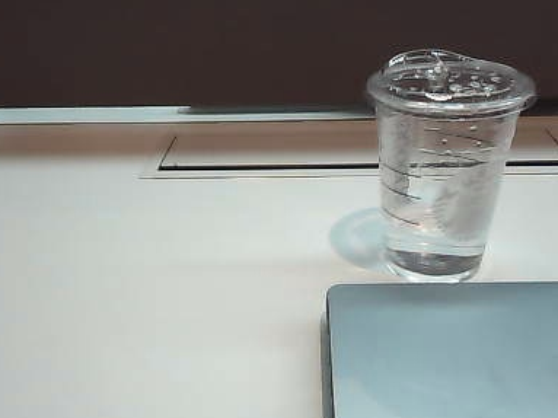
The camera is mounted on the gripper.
Of the two, the surface at (108, 108) and the surface at (485, 115), the farther is the surface at (108, 108).
The real-world distance between the surface at (241, 139) and the surface at (343, 139) is approximately 10.3 centimetres.
The depth at the surface at (203, 128) is 71.2 centimetres.
Looking through the camera, the surface at (179, 233) is about 49.6 centimetres away.
From where the picture was taken, the surface at (12, 75) is about 71.2 centimetres away.
The Euclidean distance from the surface at (108, 108) to the surface at (485, 115) measures 46.9 centimetres.
The distance from the camera to the surface at (241, 139) is 68.0 centimetres.
